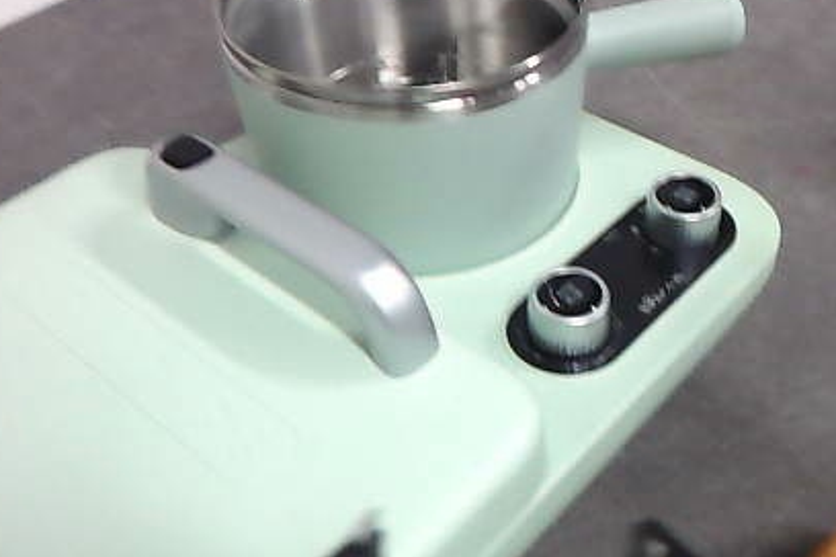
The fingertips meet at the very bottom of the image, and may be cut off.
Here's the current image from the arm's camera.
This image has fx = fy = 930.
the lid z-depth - 38 centimeters
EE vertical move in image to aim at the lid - Up
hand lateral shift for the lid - Left 5 centimeters
